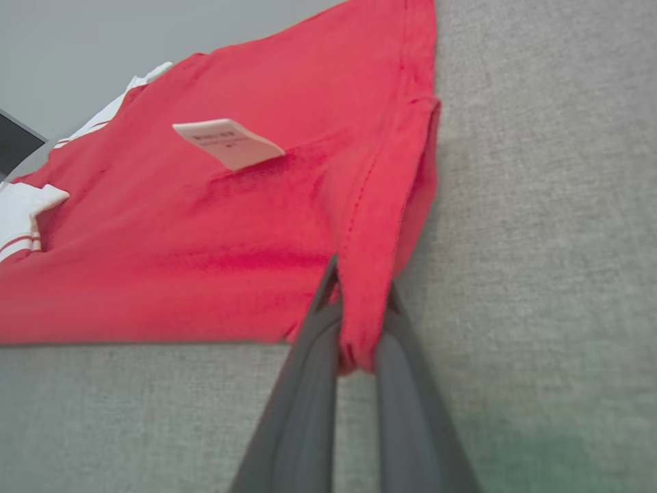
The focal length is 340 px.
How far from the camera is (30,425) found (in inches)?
6.71

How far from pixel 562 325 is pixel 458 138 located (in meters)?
0.075

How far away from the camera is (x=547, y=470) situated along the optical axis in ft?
0.242

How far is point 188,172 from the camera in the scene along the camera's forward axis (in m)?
0.202

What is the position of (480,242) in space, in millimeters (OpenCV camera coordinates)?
(48, -1, 102)

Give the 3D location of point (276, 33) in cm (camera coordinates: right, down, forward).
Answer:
(-3.9, -16.1, 25.2)

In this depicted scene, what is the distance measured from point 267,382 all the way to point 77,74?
95.0cm

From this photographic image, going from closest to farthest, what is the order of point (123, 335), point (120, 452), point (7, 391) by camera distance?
point (120, 452) → point (123, 335) → point (7, 391)

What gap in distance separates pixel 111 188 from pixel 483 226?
0.247m

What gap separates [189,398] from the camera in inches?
5.09

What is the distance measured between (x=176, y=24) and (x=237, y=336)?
72.0 centimetres

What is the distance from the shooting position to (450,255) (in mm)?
105

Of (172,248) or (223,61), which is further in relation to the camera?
(223,61)

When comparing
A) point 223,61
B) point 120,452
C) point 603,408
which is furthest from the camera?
point 223,61

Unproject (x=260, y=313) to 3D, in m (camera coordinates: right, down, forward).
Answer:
(-0.025, 0.025, 0.127)

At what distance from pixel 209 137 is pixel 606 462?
0.578 feet

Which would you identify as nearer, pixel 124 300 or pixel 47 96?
pixel 124 300

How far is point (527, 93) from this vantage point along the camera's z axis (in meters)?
0.119

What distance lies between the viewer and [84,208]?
249mm

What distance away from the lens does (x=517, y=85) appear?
0.122 meters

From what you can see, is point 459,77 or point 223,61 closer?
point 459,77

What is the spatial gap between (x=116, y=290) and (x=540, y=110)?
205mm

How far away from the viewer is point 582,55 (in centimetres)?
11.6
